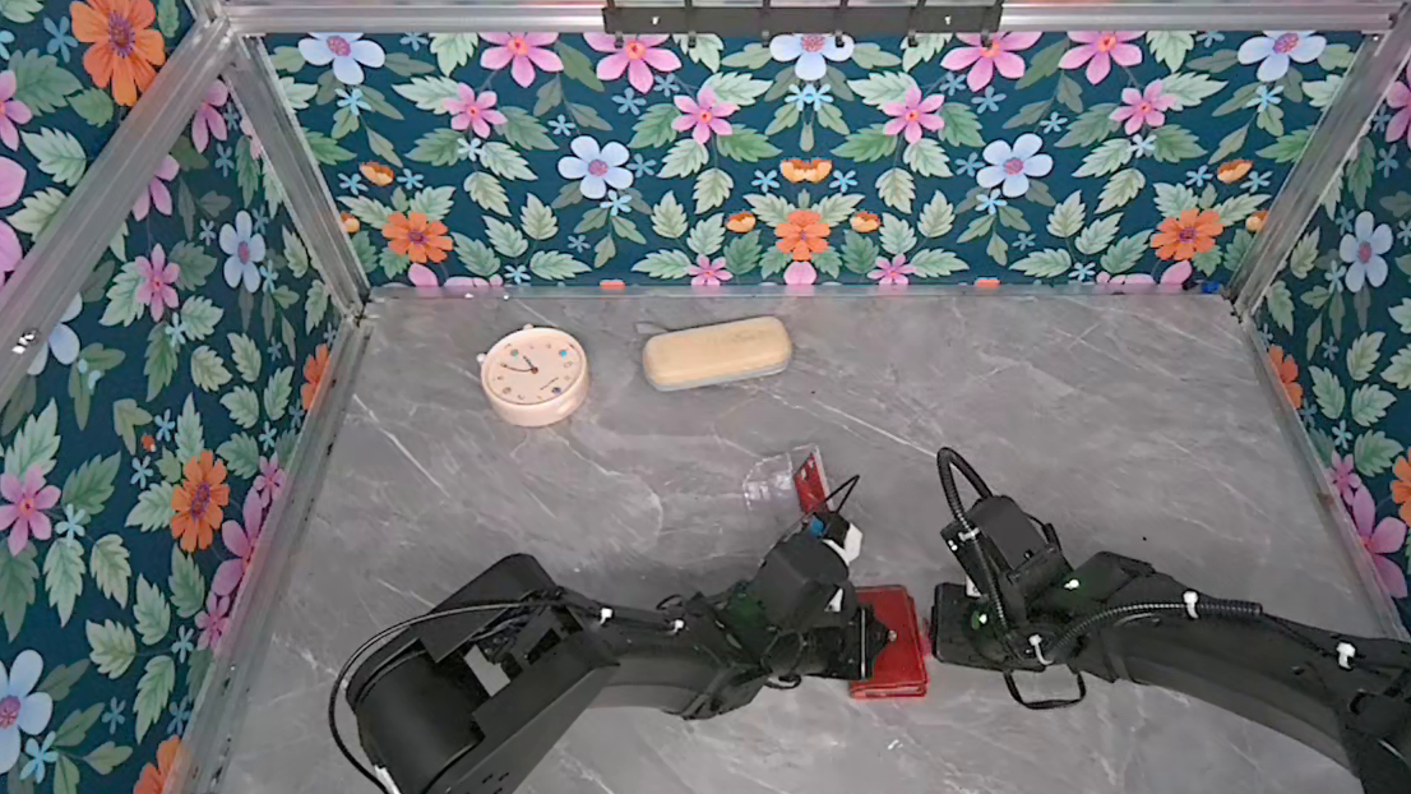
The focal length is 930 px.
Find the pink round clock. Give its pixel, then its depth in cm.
(535, 374), 111.9 cm
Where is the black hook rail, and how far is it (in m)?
(769, 21), 0.938 m
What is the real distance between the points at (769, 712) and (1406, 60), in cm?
93.0
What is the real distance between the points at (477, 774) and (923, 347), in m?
0.822
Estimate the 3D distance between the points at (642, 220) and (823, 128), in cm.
26.5
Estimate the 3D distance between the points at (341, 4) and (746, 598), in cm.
72.3
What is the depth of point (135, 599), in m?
0.867
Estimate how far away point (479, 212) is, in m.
1.169
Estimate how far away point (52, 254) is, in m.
0.723
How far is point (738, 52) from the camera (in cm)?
100.5
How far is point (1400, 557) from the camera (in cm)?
99.3
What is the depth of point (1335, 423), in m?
1.096
